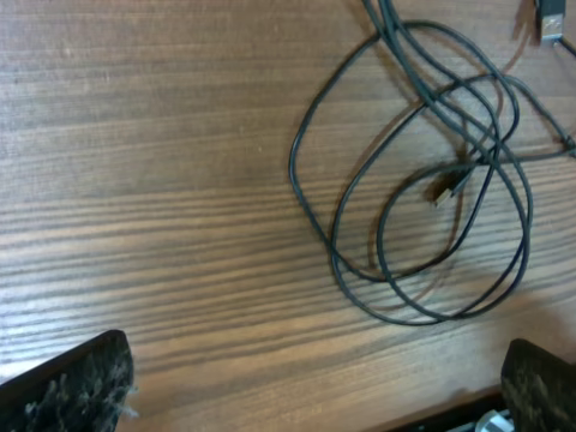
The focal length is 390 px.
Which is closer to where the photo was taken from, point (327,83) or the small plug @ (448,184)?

Point (327,83)

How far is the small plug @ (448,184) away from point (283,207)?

Approximately 120 mm

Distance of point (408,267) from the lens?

Approximately 279 mm

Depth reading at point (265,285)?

Approximately 255 mm

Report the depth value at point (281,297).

Approximately 260 mm

